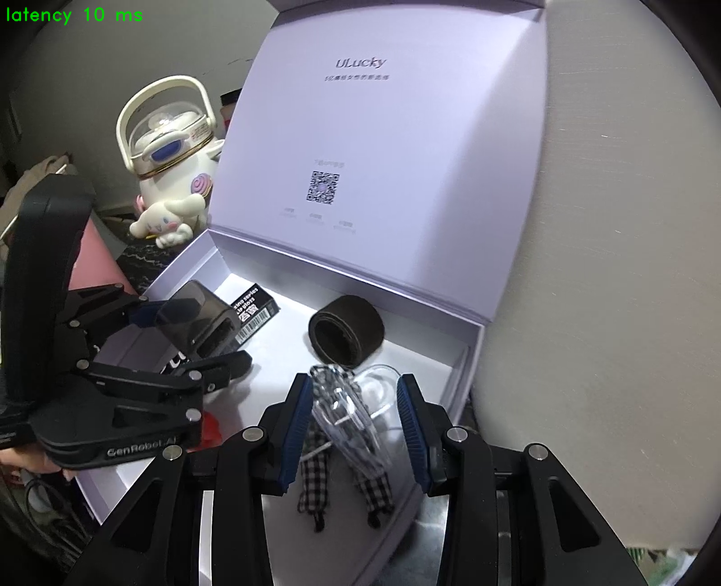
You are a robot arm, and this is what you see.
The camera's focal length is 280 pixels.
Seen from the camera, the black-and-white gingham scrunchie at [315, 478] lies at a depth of 127 millimetres.
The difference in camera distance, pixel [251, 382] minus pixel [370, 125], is 49 millimetres.
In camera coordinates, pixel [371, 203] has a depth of 143 millimetres.
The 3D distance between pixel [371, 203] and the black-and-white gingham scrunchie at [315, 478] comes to 151 millimetres.
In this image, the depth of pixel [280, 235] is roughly 173 millimetres.
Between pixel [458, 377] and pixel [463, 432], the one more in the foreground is pixel [463, 432].
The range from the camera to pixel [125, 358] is 162 millimetres.
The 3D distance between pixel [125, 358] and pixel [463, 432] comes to 233 millimetres.
